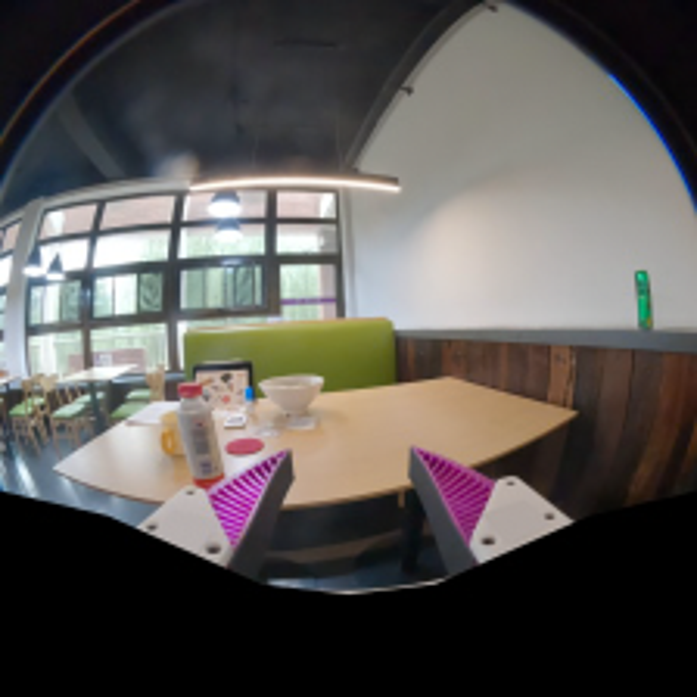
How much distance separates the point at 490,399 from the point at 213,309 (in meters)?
3.204

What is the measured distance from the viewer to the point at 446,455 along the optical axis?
46.1cm

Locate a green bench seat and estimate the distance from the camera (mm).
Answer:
[297, 350], 1543 mm

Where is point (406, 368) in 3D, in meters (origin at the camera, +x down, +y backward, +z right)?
(0.132, -1.629, 0.339)

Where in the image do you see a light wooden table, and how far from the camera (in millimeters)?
(421,437), 570 millimeters

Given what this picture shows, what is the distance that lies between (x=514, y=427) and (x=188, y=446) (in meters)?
0.672

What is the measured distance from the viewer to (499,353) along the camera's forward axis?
88.0 cm

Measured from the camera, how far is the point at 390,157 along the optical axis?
2002mm

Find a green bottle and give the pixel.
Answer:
[645, 300]

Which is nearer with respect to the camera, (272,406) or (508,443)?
(508,443)

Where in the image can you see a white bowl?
(290, 399)

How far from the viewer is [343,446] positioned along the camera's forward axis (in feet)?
1.792

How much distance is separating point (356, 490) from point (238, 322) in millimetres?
3194

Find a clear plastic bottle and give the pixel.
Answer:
(200, 437)

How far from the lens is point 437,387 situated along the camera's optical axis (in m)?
1.037

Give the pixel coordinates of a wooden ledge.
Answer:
(592, 337)

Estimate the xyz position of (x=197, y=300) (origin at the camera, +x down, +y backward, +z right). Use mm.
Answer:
(-584, -2985, -1909)

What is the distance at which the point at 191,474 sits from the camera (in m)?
0.393

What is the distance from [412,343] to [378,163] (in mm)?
1980

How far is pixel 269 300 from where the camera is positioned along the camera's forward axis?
10.843ft

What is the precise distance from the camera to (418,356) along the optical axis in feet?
4.809

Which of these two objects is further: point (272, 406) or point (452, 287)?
point (452, 287)

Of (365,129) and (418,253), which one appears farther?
(365,129)
